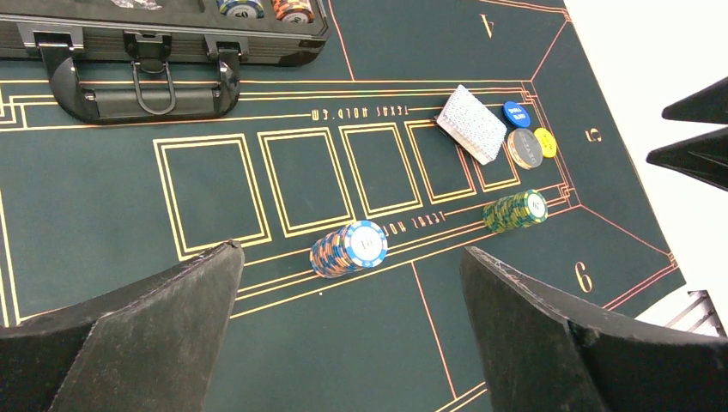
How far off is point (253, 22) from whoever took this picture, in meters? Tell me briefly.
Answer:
From where the picture was taken, point (253, 22) is about 0.333 m away.
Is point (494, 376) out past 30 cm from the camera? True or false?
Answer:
False
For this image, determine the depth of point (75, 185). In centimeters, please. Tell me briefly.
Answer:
From the viewpoint of this photo, point (75, 185) is 28.2 cm away.
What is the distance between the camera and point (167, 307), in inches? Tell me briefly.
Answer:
The range from the camera to point (167, 307) is 3.8 in.
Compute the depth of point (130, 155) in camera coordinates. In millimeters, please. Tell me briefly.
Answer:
The depth of point (130, 155) is 305 mm.
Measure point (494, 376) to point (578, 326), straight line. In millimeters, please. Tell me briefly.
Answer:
The vector from point (494, 376) to point (578, 326) has a length of 50 mm.
